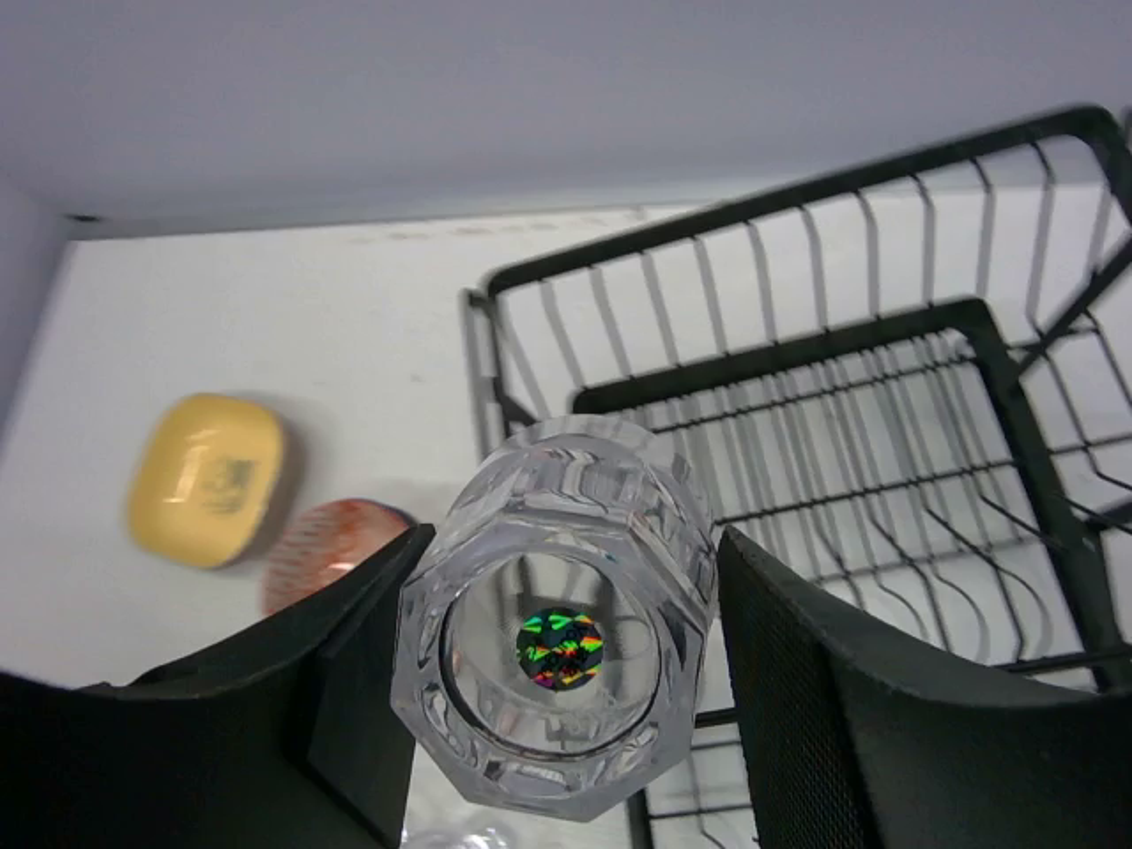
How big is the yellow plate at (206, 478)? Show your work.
Real size: about 14.5 cm
Edges: (176, 560), (235, 398)
Size in the image = sqrt((235 - 176)^2 + (560 - 398)^2) = 172 px
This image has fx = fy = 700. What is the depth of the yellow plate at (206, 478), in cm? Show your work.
Distance from the camera = focal length * real size / size in the image = 700 * 14.5 / 172 = 59.0 cm
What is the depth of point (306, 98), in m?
0.57
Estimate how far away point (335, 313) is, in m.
0.64
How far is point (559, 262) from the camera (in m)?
0.31
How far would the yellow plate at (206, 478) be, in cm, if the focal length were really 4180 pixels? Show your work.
Distance from the camera = focal length * real size / size in the image = 4180 * 14.5 / 172 = 352.4 cm
